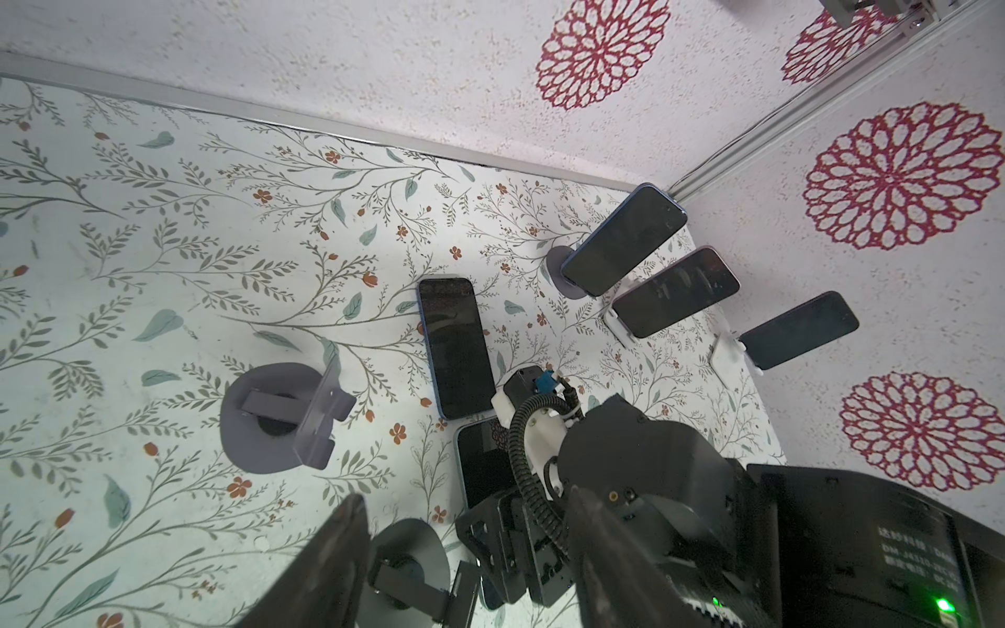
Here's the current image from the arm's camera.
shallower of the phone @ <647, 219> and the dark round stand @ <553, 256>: The phone.
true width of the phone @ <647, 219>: 0.070 metres.
